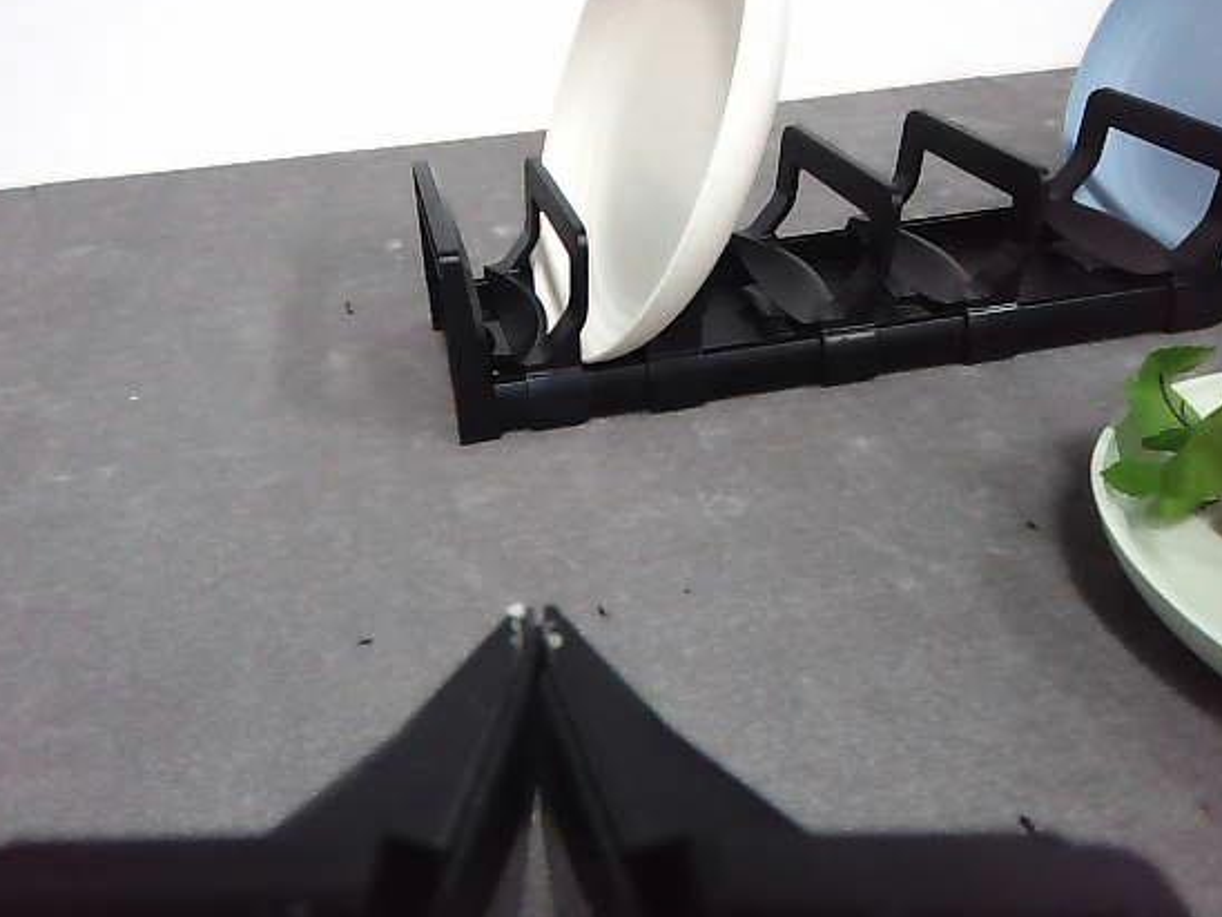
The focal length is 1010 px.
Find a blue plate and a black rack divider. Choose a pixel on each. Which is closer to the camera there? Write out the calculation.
Blue plate: at (1158, 45), depth ≈ 50.4 cm
Black rack divider: at (768, 329), depth ≈ 44.8 cm
Comparison: 44.8 < 50.4
Closer to the camera: black rack divider
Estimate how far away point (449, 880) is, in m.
0.07
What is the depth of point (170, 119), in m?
0.70
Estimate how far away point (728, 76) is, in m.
0.37
